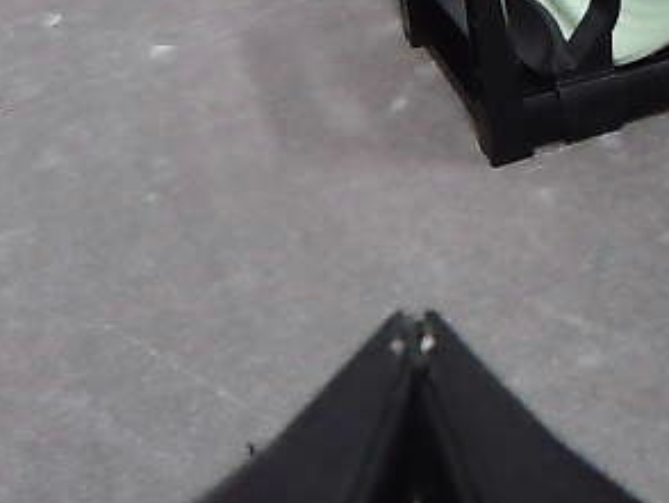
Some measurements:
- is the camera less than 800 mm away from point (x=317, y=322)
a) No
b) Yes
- b
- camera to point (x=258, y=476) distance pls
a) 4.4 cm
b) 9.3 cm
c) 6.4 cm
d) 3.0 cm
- b
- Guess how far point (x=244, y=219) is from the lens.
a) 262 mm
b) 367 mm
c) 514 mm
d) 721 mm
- b
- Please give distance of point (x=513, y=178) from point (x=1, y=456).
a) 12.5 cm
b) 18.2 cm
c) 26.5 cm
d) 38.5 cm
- b
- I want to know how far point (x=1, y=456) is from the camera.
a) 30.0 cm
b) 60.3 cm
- a
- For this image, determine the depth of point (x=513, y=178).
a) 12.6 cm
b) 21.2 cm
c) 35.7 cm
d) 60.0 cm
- c
